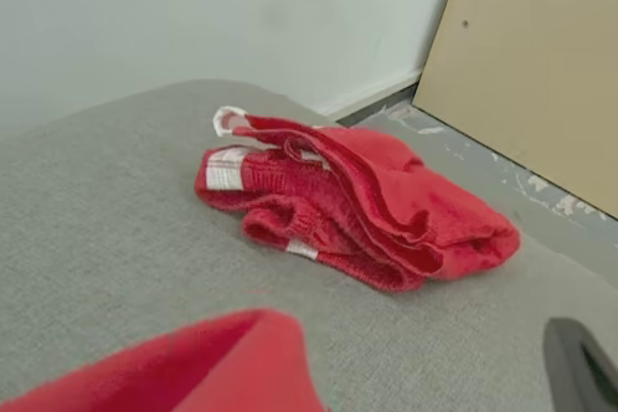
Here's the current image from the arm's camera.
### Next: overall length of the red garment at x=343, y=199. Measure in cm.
19.5 cm

